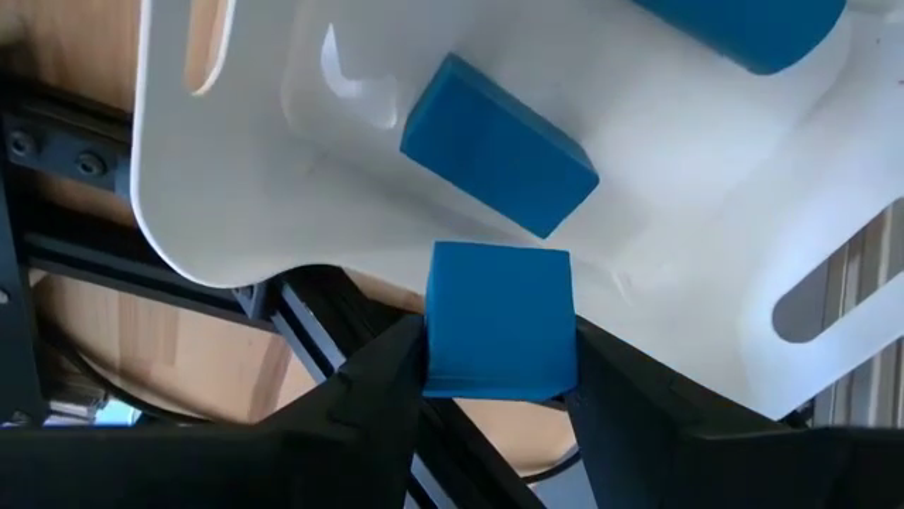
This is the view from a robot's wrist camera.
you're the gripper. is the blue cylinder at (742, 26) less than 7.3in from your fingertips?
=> yes
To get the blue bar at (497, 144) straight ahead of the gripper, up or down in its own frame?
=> up
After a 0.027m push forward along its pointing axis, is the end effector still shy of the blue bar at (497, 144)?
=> yes
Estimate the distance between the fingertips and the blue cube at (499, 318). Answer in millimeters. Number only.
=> 16
